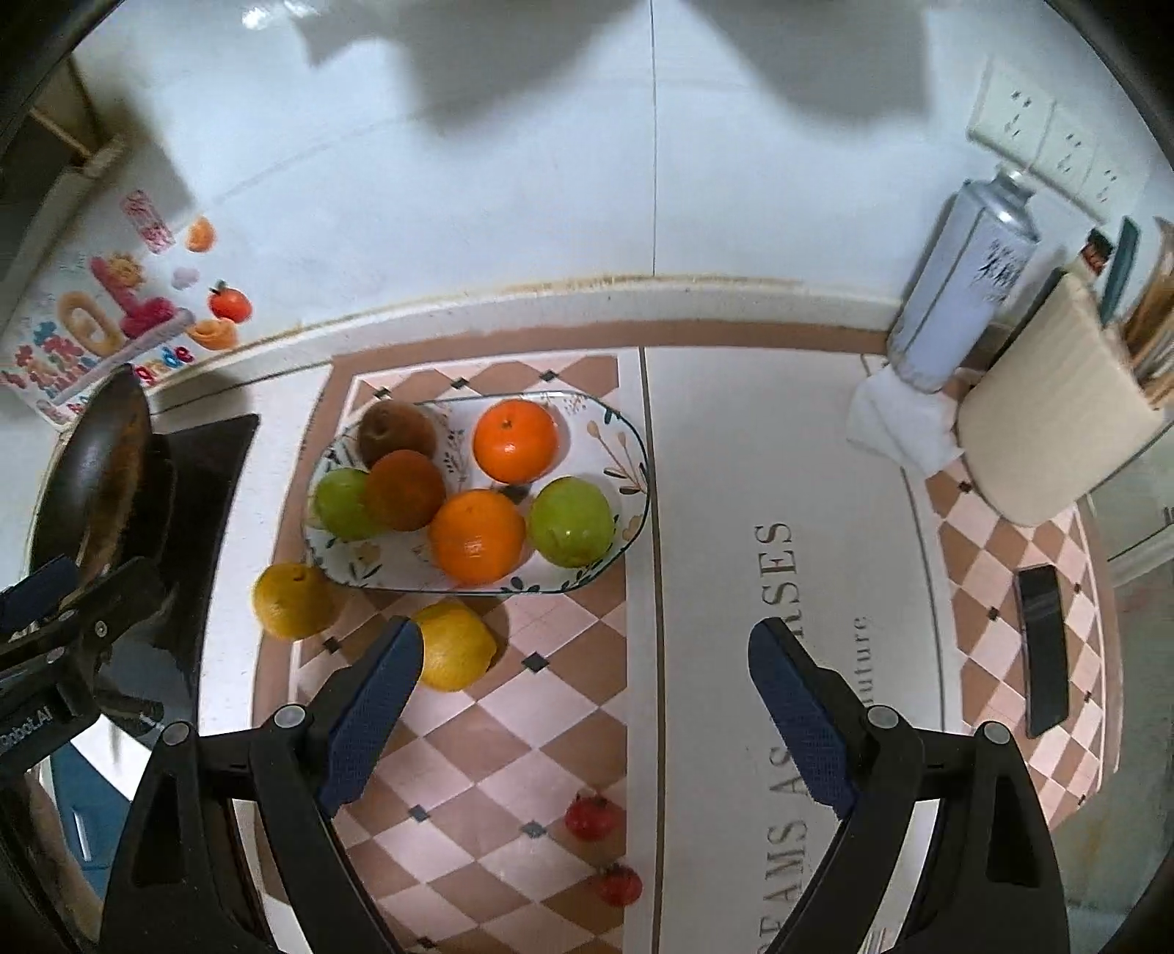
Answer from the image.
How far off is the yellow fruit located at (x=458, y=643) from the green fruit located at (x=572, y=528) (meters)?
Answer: 0.098 m
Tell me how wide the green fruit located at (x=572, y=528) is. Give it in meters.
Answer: 0.055 m
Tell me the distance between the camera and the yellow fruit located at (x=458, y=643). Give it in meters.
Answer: 0.254 m
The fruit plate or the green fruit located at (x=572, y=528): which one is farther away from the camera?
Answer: the fruit plate
